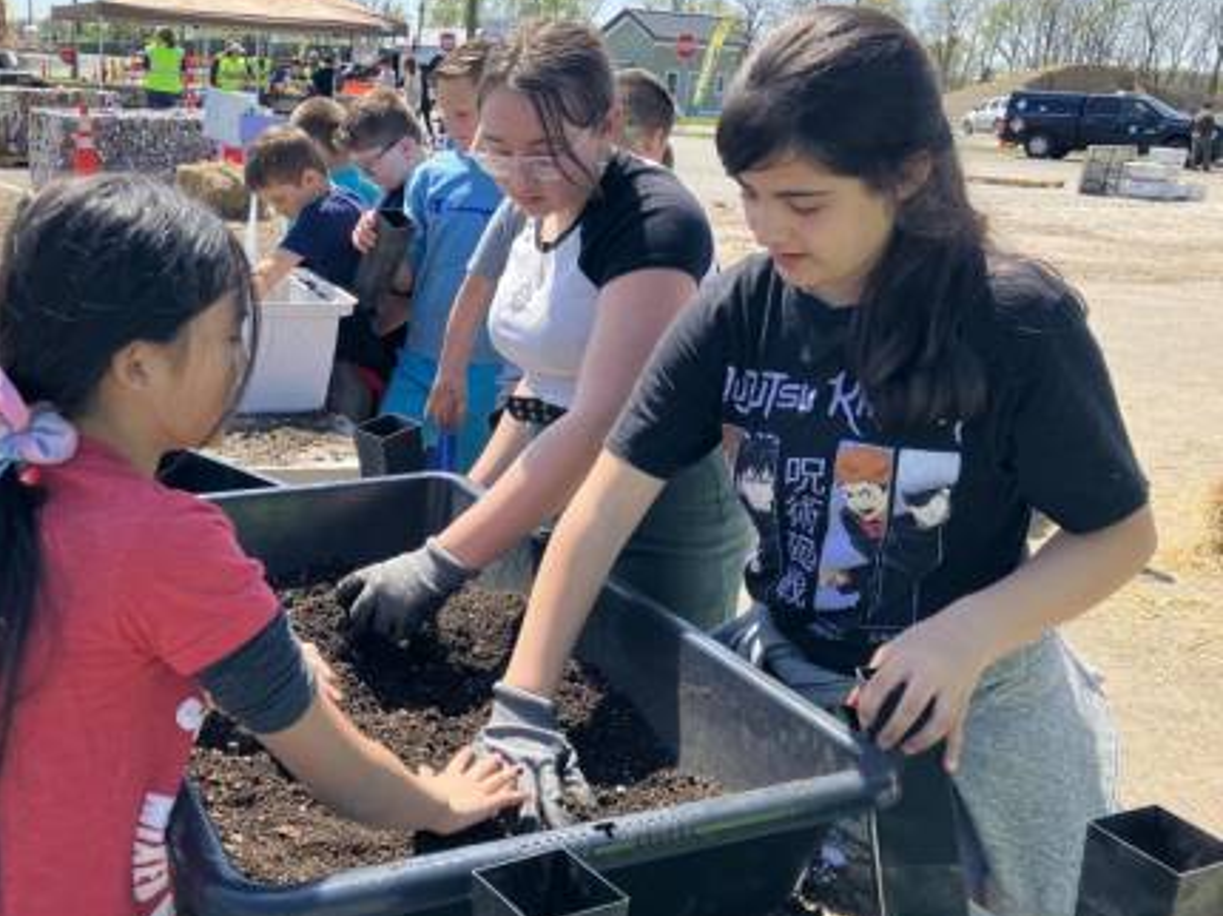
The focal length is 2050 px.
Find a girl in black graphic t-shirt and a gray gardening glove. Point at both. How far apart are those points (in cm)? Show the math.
Girl in black graphic t-shirt: at (885, 453), depth ≈ 184.7 cm
Gray gardening glove: at (538, 758), depth ≈ 178.9 cm
Offset in the image plane ≈ 41.4 cm
Depth offset = 184.7 − 178.9 = 5.8 cm
Distance = √(offset in the image plane² + depth offset²) = √(41.4² + 5.8²) = 41.8 cm
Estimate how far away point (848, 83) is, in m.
1.760
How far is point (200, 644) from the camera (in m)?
1.535
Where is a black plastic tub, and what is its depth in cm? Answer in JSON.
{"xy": [641, 849], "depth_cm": 155.6}
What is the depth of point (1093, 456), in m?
1.755
